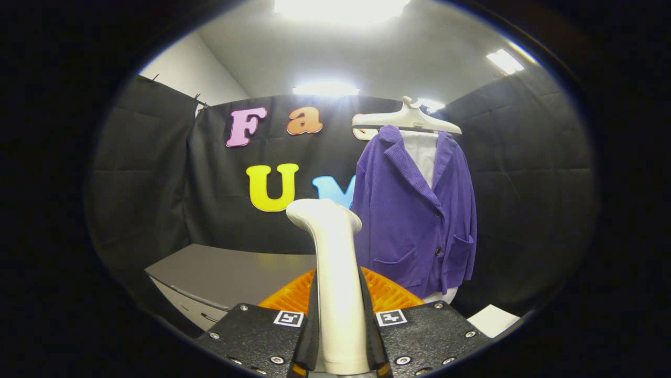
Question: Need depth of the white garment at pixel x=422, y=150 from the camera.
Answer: 43.2 cm

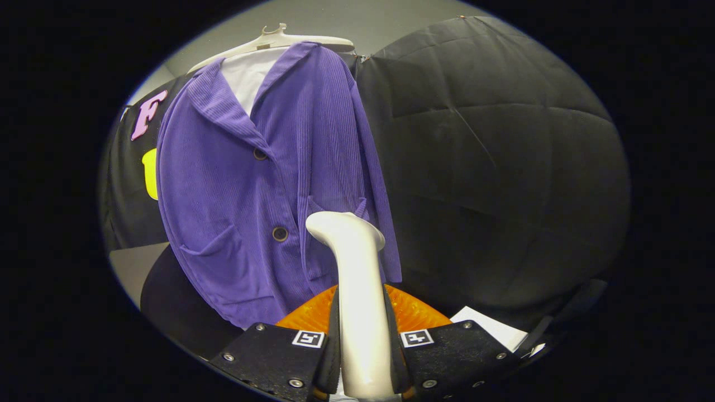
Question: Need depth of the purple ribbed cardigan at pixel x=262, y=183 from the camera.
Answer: 21.0 cm

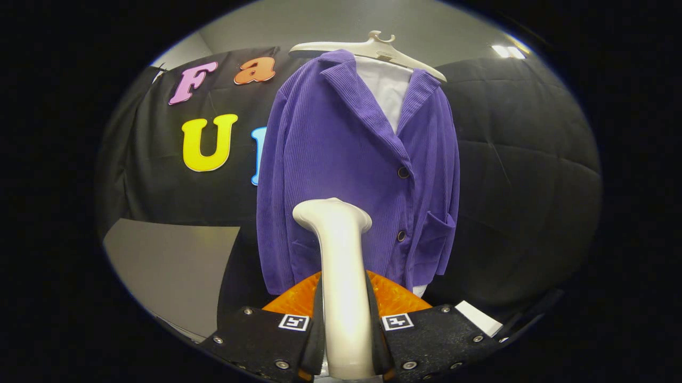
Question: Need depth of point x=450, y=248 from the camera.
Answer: 35.5 cm

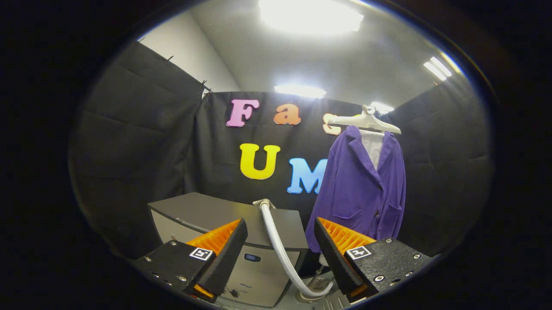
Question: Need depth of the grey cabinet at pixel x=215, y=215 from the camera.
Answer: 40.0 cm

